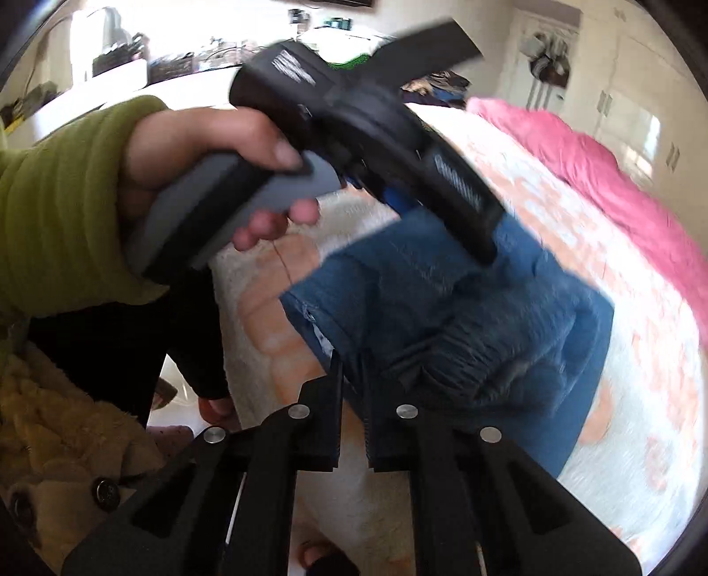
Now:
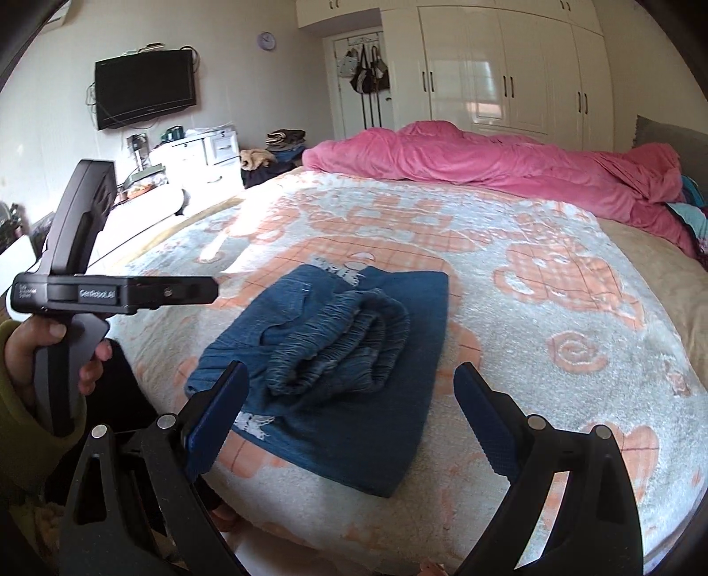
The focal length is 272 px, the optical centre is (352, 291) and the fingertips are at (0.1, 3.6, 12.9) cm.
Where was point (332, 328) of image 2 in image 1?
[557, 326]
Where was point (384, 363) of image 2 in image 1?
[568, 387]
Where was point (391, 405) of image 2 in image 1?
[547, 438]
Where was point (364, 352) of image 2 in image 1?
[559, 367]
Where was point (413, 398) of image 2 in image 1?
[564, 438]
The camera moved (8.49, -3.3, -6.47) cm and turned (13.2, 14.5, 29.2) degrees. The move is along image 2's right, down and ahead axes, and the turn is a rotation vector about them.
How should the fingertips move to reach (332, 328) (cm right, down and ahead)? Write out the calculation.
In image 1: (557, 326)
Lens distortion: too large to triangulate
Estimated depth ≈ 19.5 cm
Right of the camera = (x - centre x) × depth / focal length = (332 - 352) × 19.5 / 272 = -1.4 cm
Down from the camera = (y - centre y) × depth / focal length = (328 - 291) × 19.5 / 272 = 2.7 cm
From the fingertips = (right, down, depth) - fingertips = (-1.4, 2.7, 19.5) - (0.1, 3.6, 12.9) = (-1.5, -0.9, 6.6) cm
Would the fingertips close on that exact spot? no
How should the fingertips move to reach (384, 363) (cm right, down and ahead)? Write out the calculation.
In image 1: (568, 387)
Lens distortion: too large to triangulate
Estimated depth ≈ 20.8 cm
Right of the camera ≈ 2.6 cm
Down from the camera ≈ 5.6 cm
From the fingertips = (right, down, depth) - fingertips = (2.6, 5.6, 20.8) - (0.1, 3.6, 12.9) = (2.5, 2.0, 7.9) cm
Would the fingertips close on that exact spot? no
